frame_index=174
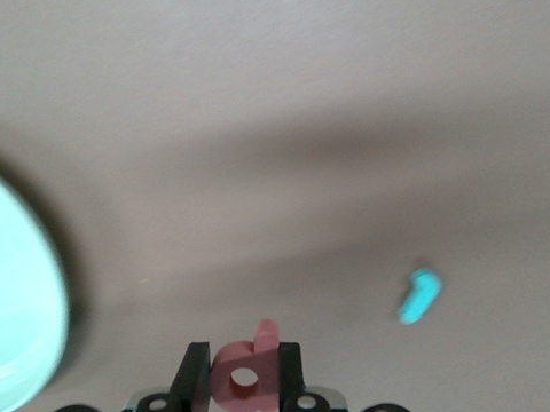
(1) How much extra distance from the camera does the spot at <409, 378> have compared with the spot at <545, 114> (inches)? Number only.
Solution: 2.1
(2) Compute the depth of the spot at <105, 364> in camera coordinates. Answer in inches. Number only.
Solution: 11.6
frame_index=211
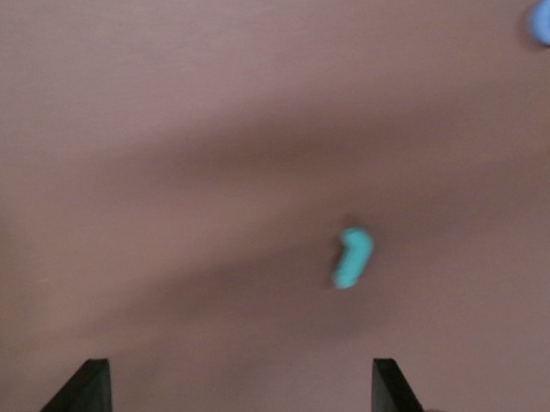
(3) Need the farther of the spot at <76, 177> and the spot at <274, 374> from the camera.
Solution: spot at <274, 374>
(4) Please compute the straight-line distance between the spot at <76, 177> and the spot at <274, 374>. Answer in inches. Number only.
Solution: 6.3
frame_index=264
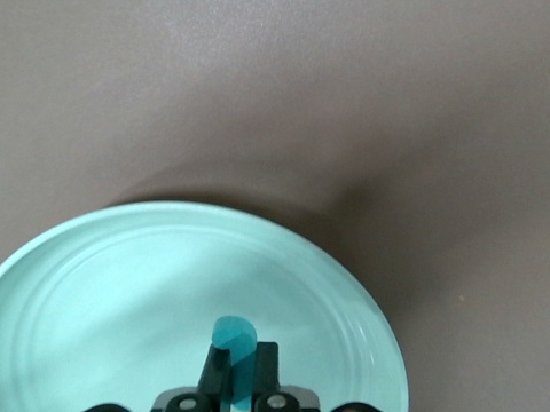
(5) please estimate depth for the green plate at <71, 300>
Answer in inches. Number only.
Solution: 7.9
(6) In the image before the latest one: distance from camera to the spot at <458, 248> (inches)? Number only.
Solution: 10.0
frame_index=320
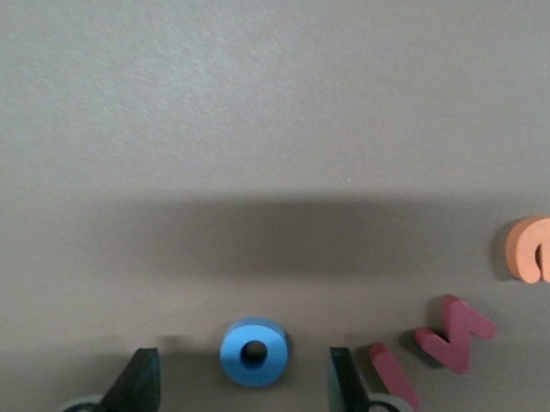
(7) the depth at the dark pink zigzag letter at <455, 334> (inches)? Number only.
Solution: 6.6
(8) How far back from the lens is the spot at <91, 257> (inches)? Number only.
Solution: 6.5
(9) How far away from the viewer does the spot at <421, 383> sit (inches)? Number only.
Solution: 7.0
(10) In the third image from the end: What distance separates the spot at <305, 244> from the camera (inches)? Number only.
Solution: 9.6
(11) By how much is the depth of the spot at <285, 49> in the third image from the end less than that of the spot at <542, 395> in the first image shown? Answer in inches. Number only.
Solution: 2.9
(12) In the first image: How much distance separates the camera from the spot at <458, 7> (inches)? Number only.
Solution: 8.7
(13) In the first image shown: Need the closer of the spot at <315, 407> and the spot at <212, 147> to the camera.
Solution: spot at <315, 407>
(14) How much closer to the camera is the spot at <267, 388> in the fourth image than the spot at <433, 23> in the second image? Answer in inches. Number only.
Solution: 1.6
